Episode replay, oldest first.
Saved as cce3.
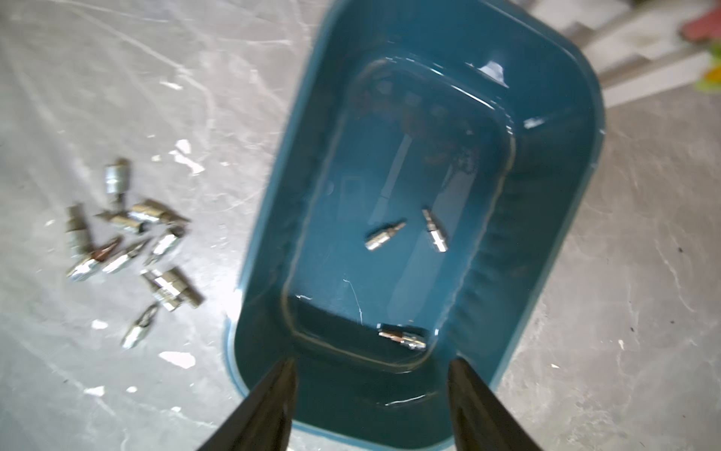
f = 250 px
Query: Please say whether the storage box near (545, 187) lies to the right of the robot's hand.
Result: Yes.
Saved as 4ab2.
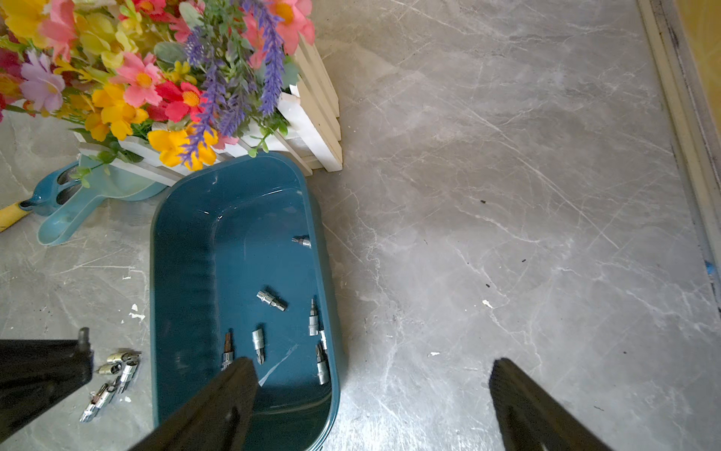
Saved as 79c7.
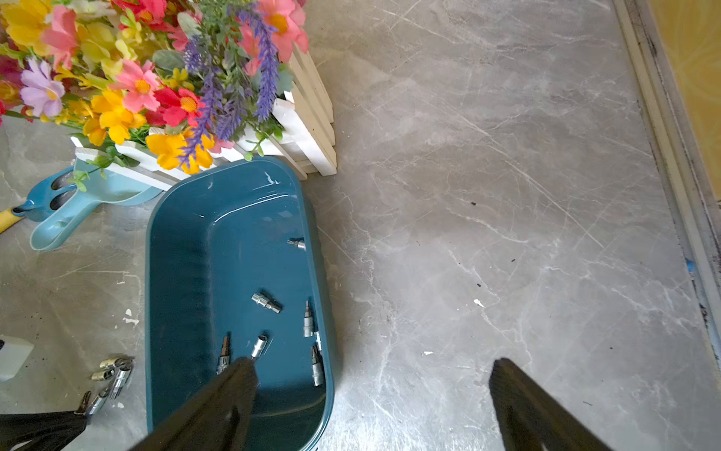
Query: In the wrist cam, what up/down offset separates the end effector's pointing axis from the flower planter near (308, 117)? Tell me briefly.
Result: Offset is 68 millimetres up.
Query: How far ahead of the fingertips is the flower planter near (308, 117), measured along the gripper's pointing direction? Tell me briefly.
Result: Approximately 184 millimetres.
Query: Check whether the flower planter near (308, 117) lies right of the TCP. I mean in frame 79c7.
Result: No.
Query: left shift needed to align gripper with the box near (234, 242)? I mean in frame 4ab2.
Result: Yes.
